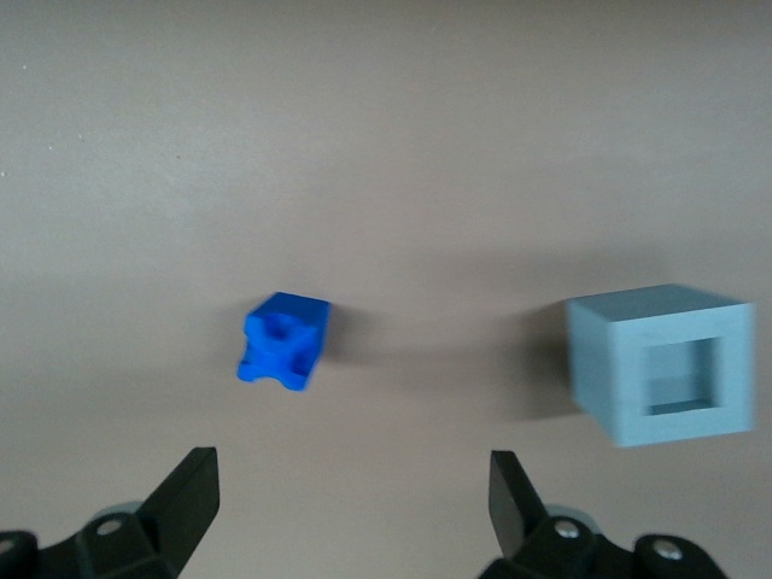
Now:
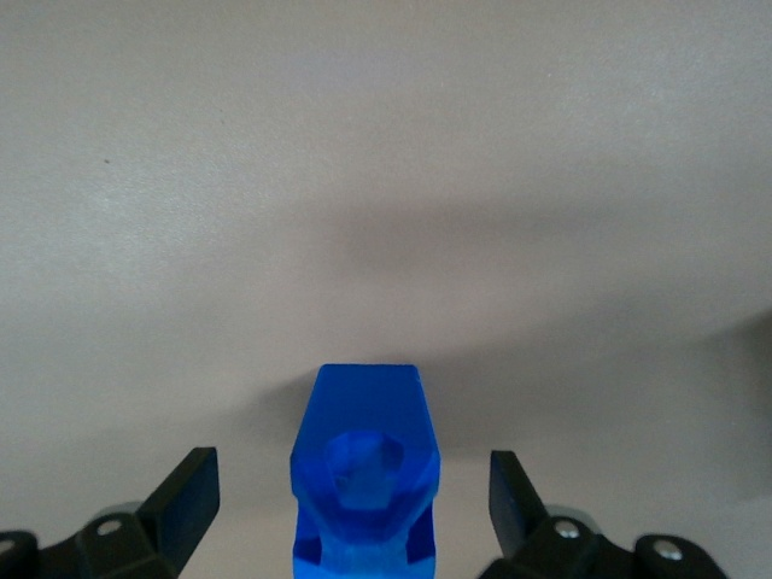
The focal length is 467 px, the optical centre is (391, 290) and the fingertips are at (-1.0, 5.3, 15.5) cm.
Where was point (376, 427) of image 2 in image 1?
[294, 315]
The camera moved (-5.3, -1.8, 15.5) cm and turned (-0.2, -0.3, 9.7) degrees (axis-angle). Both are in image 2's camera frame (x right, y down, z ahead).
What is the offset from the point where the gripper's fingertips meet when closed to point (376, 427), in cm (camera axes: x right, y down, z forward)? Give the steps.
Same point in image 1: (294, 315)
Lens distortion: small
Corrected for the turn = (294, 315) rotated by (0.2, 0.3, -9.7) degrees = (302, 329)
Disparity in y = 329 − 427 = -98 px
Pixels from centre = 329 − 290 = 39 px
Depth = (focal length × move down − pixels from centre × move ahead) ÷ disparity = (467 × (-1.8) − 39 × 15.5) ÷ (-98) = (-840.6 − 604.5) ÷ (-98) = -1445.1 ÷ (-98) = 14.7 cm
Right of the camera = (x − centre x) × depth ÷ focal length = (376 − 391) × 14.7 ÷ 467 = -0.5 cm
Down from the camera = (y − centre y) × depth ÷ focal length = (427 − 290) × 14.7 ÷ 467 = 4.3 cm
Offset = (right, down, depth) − fingertips = (-0.5, 4.3, 14.7) − (-1.0, 5.3, 15.5) = (0.5, -1.0, -0.8) cm
Between the fingers? maybe
